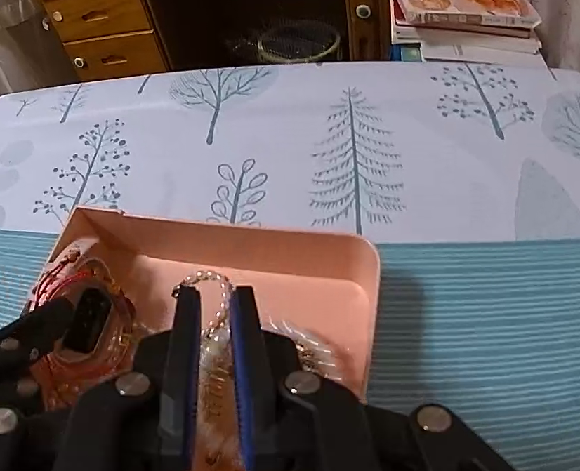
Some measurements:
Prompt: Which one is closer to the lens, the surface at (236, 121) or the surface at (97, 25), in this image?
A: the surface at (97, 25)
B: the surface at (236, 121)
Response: B

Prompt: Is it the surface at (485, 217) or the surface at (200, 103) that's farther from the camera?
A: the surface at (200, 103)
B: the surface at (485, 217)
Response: A

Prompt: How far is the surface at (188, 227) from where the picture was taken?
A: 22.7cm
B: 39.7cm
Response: A

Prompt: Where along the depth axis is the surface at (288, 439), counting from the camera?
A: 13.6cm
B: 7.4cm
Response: B

